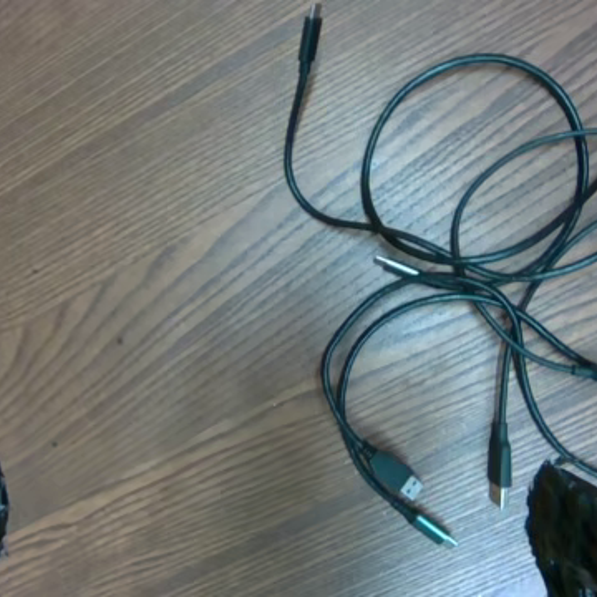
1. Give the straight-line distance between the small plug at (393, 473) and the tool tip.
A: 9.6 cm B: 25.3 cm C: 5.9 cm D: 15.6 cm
B
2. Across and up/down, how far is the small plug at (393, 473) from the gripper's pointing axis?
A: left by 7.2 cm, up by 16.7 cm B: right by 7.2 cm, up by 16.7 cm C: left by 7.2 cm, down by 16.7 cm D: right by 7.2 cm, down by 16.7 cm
D
